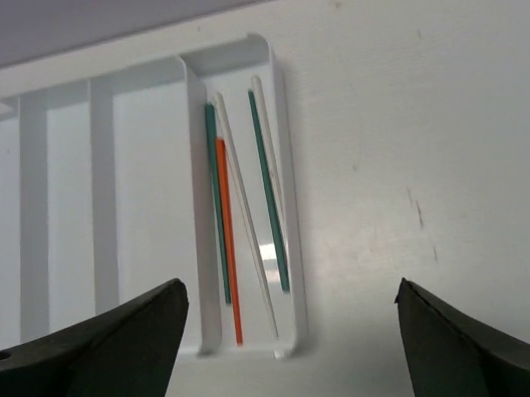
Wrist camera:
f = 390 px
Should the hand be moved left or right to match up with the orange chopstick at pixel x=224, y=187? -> left
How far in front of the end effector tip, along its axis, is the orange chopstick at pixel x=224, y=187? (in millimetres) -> 185 millimetres
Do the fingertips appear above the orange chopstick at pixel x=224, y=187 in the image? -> no
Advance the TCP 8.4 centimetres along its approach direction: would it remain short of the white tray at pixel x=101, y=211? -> yes
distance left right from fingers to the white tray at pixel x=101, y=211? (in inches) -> left 7.7 inches
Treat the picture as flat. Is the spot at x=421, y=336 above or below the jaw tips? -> below
